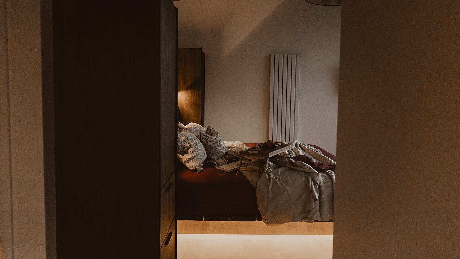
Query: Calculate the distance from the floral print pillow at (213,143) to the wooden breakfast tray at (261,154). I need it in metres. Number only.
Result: 0.70
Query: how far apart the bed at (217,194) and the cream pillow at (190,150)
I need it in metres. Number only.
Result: 0.59
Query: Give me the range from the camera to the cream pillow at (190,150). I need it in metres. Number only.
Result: 4.33
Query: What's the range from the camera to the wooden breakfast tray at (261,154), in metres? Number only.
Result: 4.27
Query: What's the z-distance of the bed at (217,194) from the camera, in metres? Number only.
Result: 4.02
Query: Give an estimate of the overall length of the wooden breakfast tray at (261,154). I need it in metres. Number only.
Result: 0.59
